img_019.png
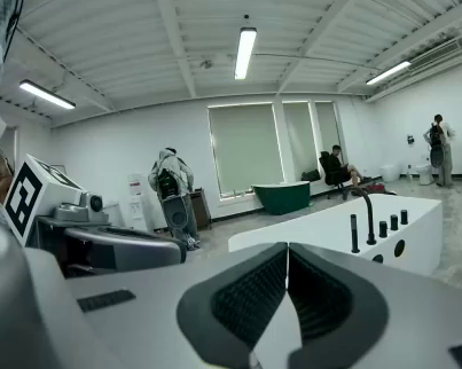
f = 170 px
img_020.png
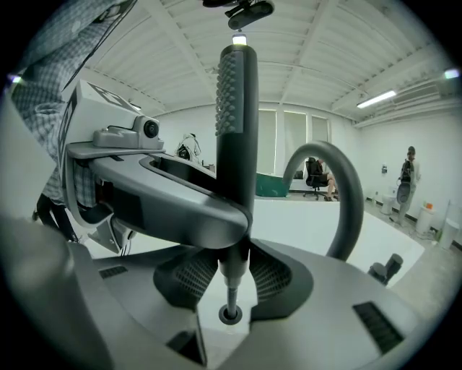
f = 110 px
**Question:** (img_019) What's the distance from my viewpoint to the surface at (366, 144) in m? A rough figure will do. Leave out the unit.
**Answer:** 3.9

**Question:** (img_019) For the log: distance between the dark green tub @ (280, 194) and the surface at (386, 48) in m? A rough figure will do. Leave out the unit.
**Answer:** 3.7

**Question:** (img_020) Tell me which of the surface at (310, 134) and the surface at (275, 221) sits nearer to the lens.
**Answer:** surface at (275, 221)

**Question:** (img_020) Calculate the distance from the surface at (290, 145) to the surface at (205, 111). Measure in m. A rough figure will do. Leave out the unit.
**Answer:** 3.0

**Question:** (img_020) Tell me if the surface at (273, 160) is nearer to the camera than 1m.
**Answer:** no

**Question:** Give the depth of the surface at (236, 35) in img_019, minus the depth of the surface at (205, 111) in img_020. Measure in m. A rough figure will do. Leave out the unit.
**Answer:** -1.3

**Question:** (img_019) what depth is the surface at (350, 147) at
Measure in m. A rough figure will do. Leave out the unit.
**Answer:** 3.9

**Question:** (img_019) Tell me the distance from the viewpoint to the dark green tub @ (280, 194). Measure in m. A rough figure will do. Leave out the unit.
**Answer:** 3.3

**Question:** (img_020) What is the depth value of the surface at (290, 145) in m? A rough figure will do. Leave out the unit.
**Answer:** 3.0

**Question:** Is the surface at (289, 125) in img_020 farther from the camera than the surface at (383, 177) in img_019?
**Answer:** no

